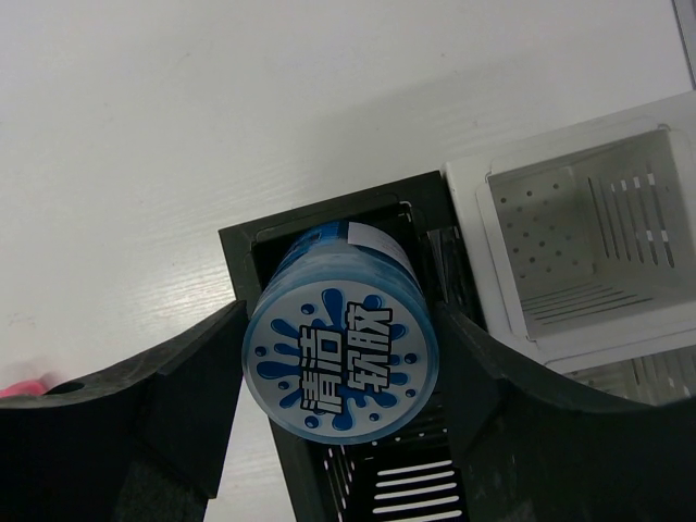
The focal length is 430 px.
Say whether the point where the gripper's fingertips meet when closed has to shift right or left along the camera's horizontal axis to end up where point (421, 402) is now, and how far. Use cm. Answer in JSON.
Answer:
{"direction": "right", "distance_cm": 2.6}

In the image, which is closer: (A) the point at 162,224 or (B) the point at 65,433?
(B) the point at 65,433

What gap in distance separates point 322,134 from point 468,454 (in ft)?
0.875

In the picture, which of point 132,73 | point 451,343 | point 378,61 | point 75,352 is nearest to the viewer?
point 451,343

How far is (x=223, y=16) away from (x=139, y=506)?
0.344 meters

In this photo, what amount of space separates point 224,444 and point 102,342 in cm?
29.5

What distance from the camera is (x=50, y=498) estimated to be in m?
0.058

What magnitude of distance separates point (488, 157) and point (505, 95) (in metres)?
0.146

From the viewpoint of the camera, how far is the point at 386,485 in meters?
0.269

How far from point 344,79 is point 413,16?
0.219 ft

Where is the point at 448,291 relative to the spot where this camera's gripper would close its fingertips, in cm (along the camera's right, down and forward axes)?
(4.6, -0.4, 3.9)

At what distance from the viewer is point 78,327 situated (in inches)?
14.09

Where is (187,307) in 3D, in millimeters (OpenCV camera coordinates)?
(-138, 40, 344)

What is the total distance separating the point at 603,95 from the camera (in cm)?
29.4

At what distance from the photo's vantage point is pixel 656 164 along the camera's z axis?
184mm

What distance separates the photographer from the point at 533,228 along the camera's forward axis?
0.939 ft

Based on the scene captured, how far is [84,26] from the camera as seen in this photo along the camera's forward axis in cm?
33.8

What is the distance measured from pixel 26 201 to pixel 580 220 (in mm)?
434

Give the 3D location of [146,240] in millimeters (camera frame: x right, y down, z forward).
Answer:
(-172, -14, 345)

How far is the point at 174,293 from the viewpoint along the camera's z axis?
1.131 feet

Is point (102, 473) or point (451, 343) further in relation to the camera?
point (451, 343)

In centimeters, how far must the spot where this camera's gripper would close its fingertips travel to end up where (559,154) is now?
11.5

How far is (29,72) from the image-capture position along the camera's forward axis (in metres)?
0.347

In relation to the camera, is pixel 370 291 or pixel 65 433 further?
pixel 370 291

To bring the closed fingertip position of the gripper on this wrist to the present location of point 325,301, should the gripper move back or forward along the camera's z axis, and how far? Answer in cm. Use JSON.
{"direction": "back", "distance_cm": 2.3}

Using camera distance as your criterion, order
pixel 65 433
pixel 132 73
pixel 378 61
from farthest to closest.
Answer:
1. pixel 132 73
2. pixel 378 61
3. pixel 65 433

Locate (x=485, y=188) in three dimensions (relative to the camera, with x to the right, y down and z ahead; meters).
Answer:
(0.055, -0.030, 0.183)
